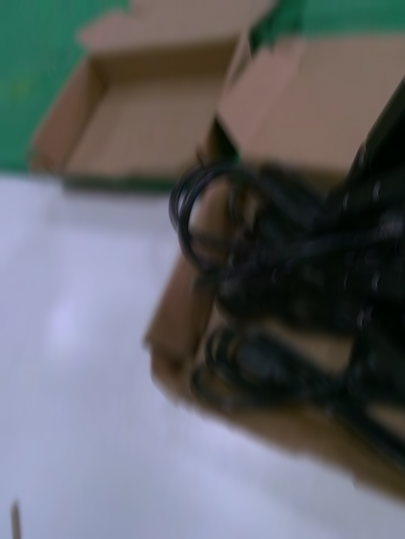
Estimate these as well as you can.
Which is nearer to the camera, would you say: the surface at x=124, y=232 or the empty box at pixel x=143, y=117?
the surface at x=124, y=232
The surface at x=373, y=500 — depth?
225 millimeters
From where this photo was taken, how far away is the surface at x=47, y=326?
375 millimeters
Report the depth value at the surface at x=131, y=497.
276 millimeters
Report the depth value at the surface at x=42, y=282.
404 millimeters
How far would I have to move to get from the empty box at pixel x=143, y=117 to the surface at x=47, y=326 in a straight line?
304 millimeters
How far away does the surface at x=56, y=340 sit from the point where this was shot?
365 millimeters
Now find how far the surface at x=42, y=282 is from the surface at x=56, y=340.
82 millimeters
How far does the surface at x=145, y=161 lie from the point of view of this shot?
416 millimeters
